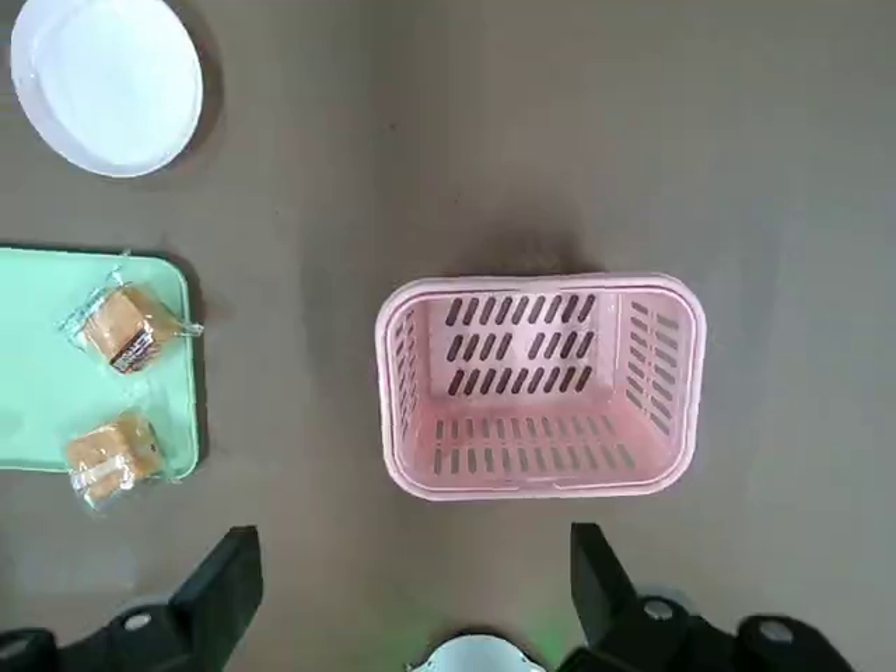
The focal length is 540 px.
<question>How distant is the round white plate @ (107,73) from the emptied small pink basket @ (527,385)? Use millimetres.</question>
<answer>543 millimetres.</answer>
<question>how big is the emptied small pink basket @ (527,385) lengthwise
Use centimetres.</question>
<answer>27.2 centimetres.</answer>
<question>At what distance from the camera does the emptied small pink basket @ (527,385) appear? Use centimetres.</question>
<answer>61.9 centimetres.</answer>
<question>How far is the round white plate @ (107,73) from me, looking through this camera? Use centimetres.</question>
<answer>53.9 centimetres.</answer>
